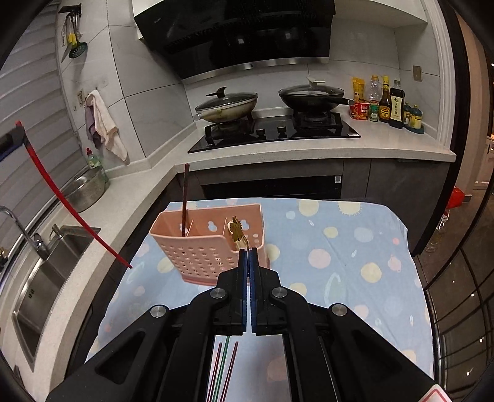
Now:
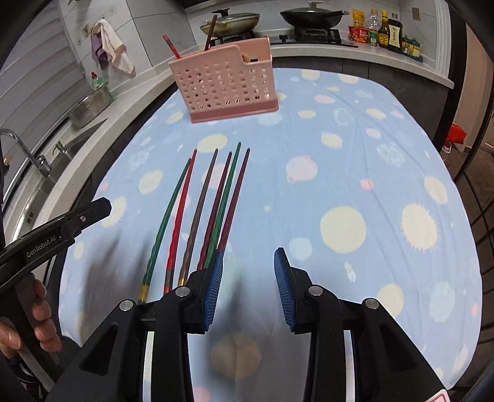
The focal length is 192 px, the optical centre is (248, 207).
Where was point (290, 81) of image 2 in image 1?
[286, 218]
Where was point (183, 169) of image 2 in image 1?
hidden
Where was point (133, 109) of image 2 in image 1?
[124, 230]
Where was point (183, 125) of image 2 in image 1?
[175, 280]
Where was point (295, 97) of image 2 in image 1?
[289, 255]
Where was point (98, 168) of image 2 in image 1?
[97, 297]
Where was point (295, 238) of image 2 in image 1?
out of view
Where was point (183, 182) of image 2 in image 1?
hidden
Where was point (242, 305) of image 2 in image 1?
out of view
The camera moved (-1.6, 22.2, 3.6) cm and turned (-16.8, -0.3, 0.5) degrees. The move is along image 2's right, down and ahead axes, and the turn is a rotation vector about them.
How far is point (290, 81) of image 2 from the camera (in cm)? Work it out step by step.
Match in image 1: (286, 218)
Lens distortion: too large to triangulate
Depth ≈ 41.0 cm
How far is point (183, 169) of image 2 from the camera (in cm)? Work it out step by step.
Match in image 1: hidden, so can't triangulate
Depth ≈ 28.1 cm
